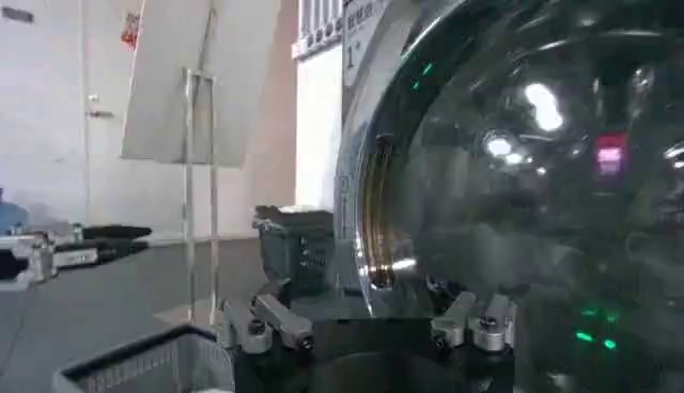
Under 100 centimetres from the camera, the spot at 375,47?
Yes.
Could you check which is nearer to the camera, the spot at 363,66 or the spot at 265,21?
The spot at 363,66.
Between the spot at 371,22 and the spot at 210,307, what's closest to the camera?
The spot at 371,22.
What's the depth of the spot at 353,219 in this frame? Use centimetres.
55.2 centimetres.
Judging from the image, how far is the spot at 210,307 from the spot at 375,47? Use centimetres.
151.7 centimetres.
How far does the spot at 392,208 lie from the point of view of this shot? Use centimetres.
56.2 centimetres.
